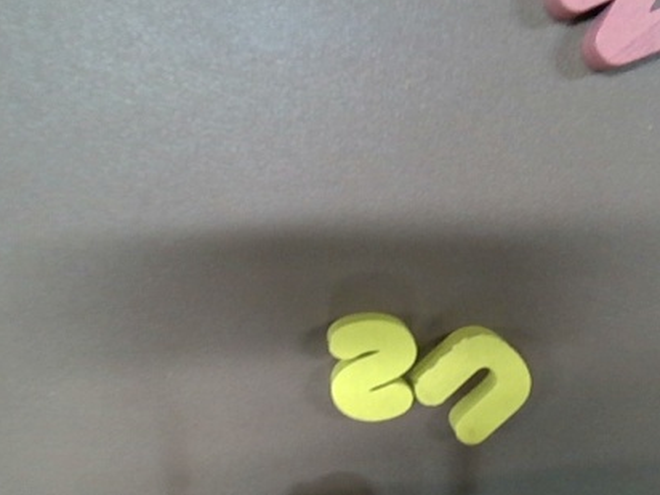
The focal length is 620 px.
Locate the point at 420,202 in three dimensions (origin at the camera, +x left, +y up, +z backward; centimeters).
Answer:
(-2.1, 1.0, -14.2)

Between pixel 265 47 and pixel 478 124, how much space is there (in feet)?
0.160

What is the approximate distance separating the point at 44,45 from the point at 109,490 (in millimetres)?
103

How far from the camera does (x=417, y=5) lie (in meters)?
0.135

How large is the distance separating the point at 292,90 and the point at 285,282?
0.042 meters

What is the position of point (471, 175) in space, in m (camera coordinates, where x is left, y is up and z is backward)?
(-0.032, 0.016, -0.141)

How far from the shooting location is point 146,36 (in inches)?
5.33

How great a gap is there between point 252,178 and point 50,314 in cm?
5.6

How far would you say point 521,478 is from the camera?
0.502ft

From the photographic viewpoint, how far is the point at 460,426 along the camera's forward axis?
145 mm

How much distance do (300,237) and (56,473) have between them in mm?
83

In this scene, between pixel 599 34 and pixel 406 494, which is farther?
pixel 406 494

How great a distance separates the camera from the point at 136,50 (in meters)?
0.136

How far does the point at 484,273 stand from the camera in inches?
5.69

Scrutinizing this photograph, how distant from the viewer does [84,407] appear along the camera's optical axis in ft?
0.483

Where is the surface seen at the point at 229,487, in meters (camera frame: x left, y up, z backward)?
(0.025, -0.060, -0.151)

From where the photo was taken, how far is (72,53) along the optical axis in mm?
136

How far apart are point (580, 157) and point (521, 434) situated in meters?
0.069

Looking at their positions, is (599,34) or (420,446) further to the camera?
(420,446)

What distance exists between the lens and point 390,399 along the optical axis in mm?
144
